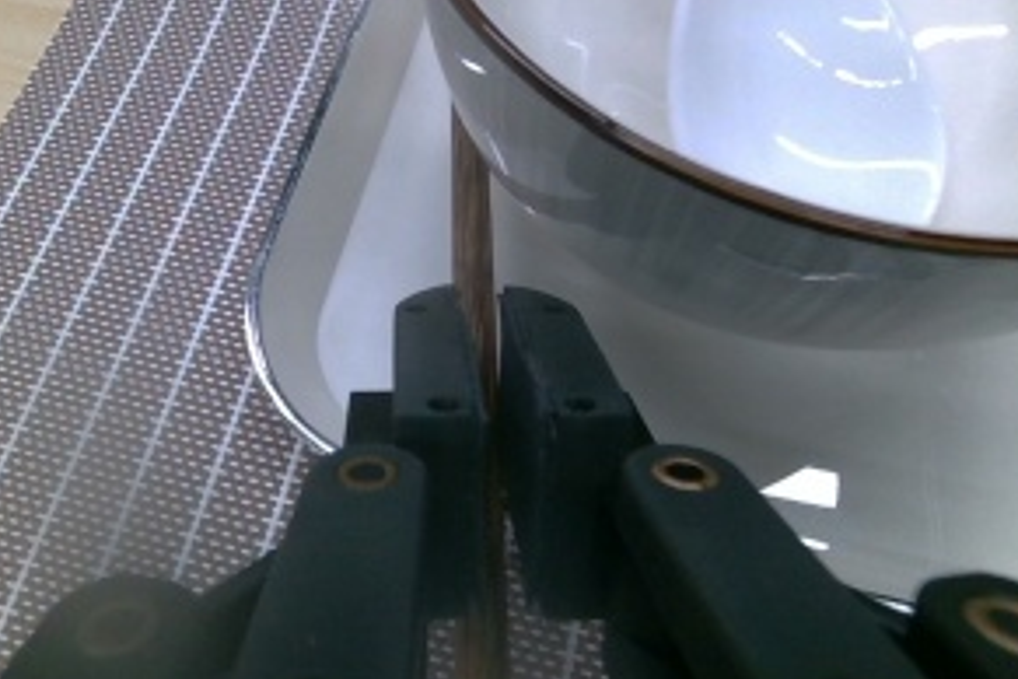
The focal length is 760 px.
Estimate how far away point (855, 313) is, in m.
0.081
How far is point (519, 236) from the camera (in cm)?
13.7
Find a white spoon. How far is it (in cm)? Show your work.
Location: (802, 96)
Edges: (673, 56), (914, 56)
Size in pixels = 914 − 673 = 241 px
Real size ≈ 3.9 cm
Distance from the camera = focal length × real size ÷ size in pixels = 760 × 3.9 ÷ 241 = 12.3 cm
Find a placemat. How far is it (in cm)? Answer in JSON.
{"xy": [54, 446], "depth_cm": 13.5}
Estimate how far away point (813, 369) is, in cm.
13.0
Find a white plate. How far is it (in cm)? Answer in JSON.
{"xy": [946, 456], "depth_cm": 12.3}
